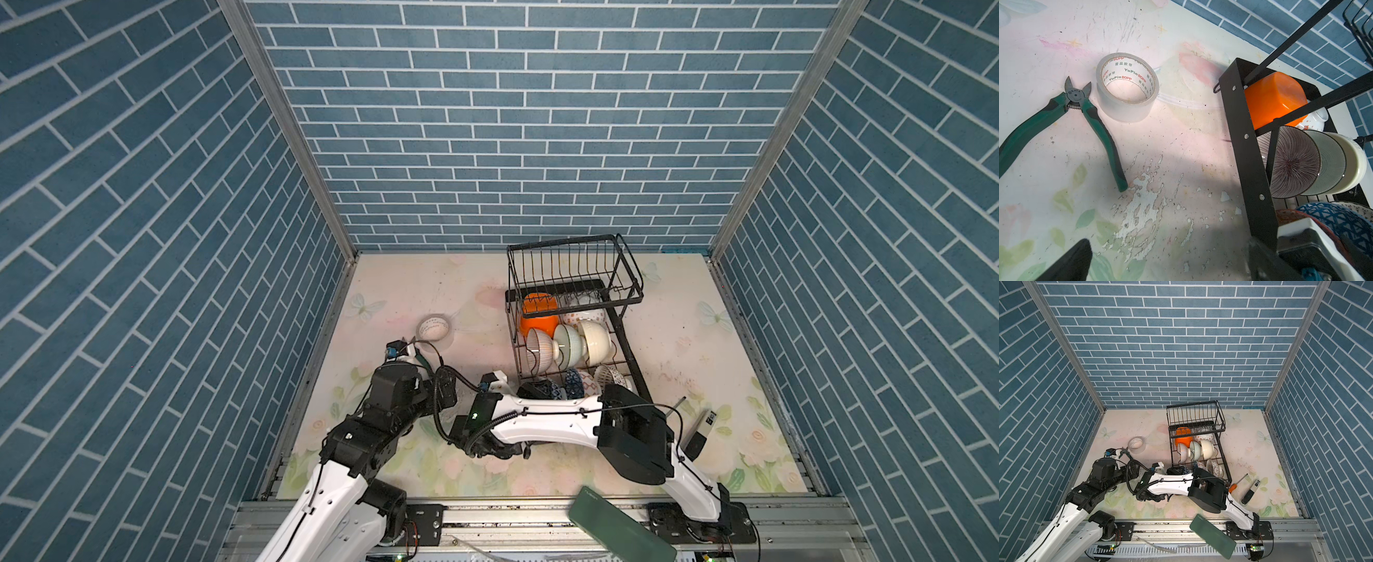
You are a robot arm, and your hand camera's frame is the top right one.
What horizontal-and-vertical displacement aligns the gripper with the tape roll at column 1122, row 110? Answer: left 62 mm, up 36 mm
What horizontal-and-vertical displacement aligns the gripper with the green pliers at column 1074, row 96? Answer: left 132 mm, up 54 mm
Please estimate how far the dish rack at column 1243, row 136 lies ahead of the gripper tips along its pointing axis. Answer: around 196 mm
In this picture, the dish rack at column 1243, row 136 is left of the gripper or right? Answer: right
The bowls at column 1295, row 160: nearer than 220 mm to the end effector's fingertips? Write 1 for yes and 0 for no. Answer: 0
